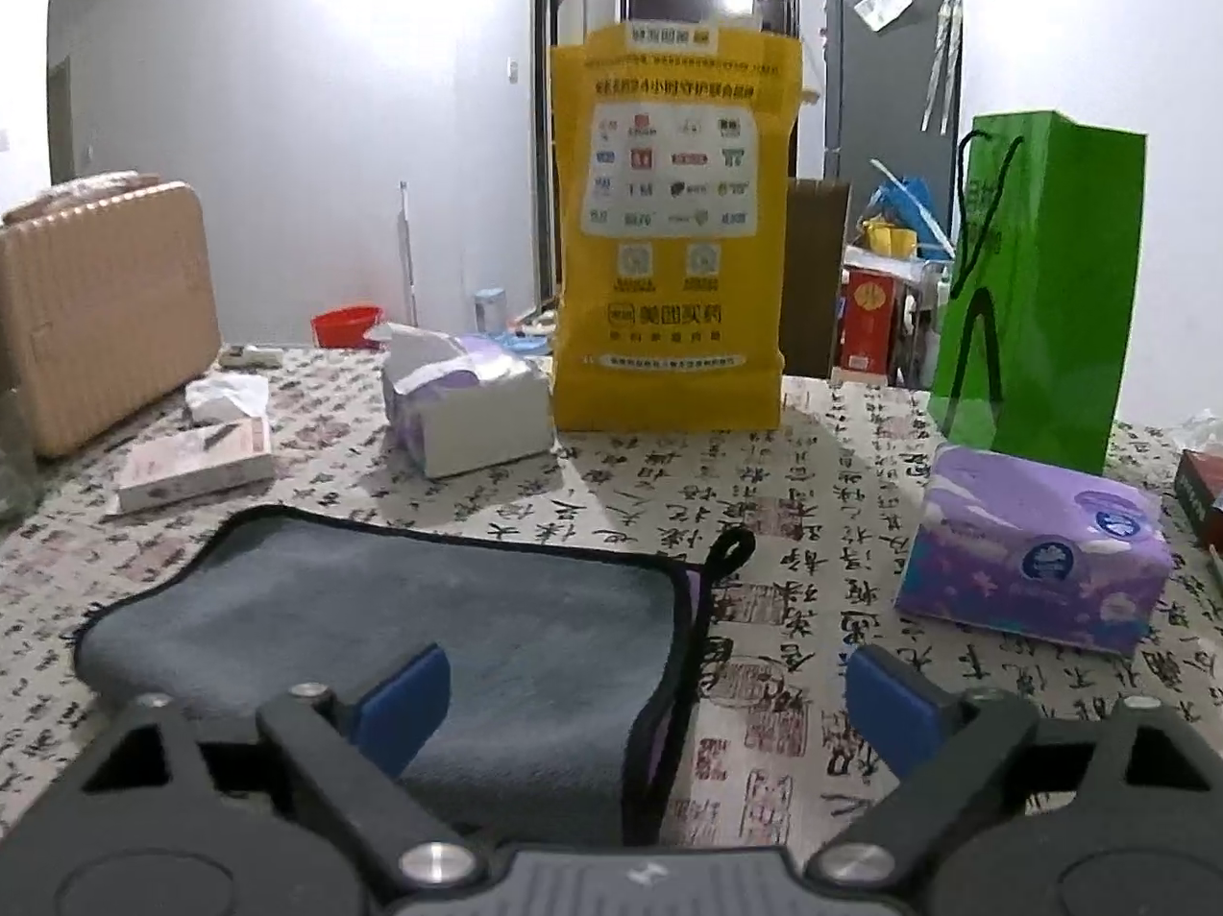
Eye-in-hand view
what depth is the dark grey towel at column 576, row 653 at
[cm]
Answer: 30.6 cm.
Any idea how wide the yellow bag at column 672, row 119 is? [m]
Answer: 0.159 m.
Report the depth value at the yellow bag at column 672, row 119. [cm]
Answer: 42.1 cm.
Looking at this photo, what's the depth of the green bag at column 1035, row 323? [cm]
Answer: 41.7 cm.
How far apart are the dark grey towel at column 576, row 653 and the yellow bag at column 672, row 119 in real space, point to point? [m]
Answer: 0.334 m.
